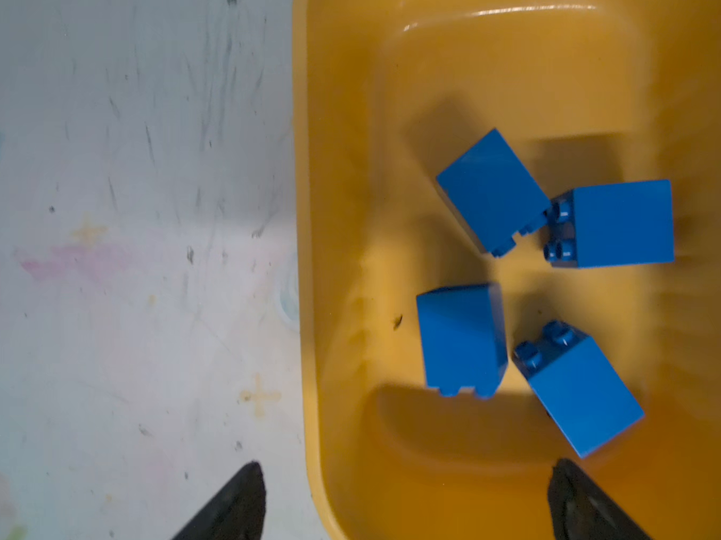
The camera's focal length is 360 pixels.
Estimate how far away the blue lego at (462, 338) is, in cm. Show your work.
Real span ~ 4.0 cm
Opposite edges: (457, 287), (468, 386)
Span in the image = sqrt((468 - 457)**2 + (386 - 287)**2) = 100 px
Depth = focal length * real span / span in the image = 360 * 4.0 / 100 = 14.4 cm
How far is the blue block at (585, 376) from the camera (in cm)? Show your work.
Real span ~ 3.1 cm
Opposite edges: (544, 405), (608, 361)
Span in the image = sqrt((608 - 544)**2 + (405 - 361)**2) = 78 px
Depth = focal length * real span / span in the image = 360 * 3.1 / 78 = 14.3 cm
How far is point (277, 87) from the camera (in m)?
0.197
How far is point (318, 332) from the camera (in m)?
0.132
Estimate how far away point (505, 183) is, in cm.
14.9
